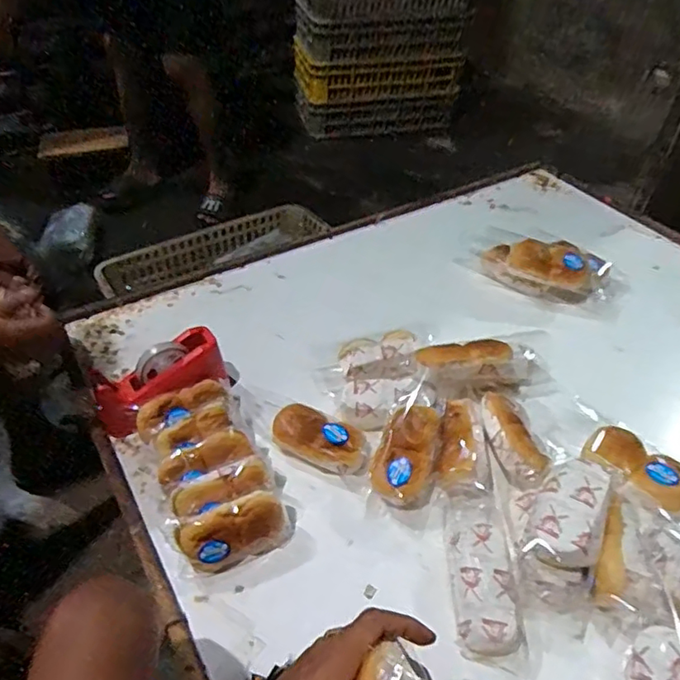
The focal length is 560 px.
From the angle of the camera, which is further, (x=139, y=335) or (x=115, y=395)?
(x=139, y=335)

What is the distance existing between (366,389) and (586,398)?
345mm

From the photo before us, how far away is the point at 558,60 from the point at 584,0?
192 mm

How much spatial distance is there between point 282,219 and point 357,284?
587 mm

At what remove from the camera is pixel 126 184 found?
1.85 metres

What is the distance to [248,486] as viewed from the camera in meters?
0.70

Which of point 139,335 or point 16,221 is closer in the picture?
point 139,335

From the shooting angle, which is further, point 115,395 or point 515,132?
point 515,132

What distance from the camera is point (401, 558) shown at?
68.7 cm

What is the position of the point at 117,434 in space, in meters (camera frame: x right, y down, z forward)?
(-0.340, 0.145, 0.821)

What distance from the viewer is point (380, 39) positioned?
214.3 cm

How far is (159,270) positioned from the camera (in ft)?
4.67

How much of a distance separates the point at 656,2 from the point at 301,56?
47.33 inches

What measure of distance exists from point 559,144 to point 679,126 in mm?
1029

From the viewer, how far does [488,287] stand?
112.2 cm

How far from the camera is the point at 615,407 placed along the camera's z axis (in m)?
0.89

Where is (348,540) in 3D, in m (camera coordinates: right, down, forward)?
(0.009, 0.258, 0.695)

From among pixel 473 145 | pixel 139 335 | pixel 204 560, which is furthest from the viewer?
pixel 473 145

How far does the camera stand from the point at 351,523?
71.3cm

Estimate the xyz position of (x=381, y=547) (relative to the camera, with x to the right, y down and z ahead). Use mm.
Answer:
(51, 265, 694)

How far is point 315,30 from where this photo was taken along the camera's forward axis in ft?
6.84

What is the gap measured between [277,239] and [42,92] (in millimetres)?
755

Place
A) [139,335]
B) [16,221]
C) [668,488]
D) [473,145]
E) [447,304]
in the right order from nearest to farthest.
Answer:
1. [668,488]
2. [139,335]
3. [447,304]
4. [16,221]
5. [473,145]
